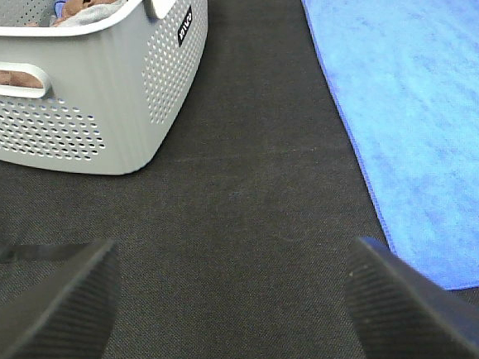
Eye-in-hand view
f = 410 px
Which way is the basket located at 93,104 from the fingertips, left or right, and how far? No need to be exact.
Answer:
Best guess: 11 cm to the left.
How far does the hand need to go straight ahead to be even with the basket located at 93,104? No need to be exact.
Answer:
That'd be 23 cm.
